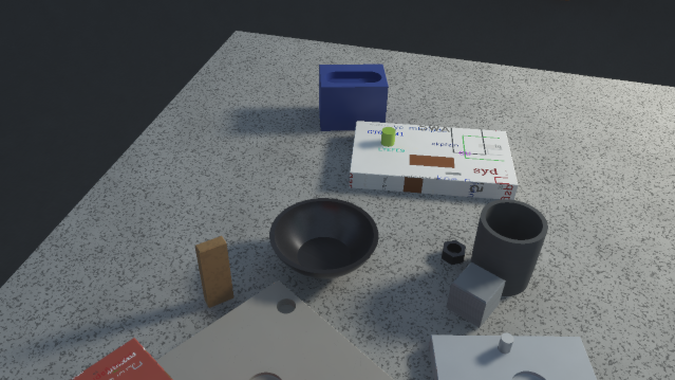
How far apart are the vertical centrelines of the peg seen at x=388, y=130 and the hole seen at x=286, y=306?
9.3 in
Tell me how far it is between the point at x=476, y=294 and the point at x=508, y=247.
1.7 in
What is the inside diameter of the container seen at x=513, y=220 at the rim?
1.8 in
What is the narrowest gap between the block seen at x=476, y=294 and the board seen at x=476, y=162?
4.7 in
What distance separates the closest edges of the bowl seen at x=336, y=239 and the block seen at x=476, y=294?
2.6 in
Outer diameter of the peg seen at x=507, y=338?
0.4 in
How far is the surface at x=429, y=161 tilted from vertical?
90 deg
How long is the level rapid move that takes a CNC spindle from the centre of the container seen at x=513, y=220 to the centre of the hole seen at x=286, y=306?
7.3 in
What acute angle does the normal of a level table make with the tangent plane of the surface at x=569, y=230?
90 deg
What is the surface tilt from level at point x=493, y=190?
90 deg
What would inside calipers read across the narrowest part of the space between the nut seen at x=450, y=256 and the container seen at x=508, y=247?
0.2 in
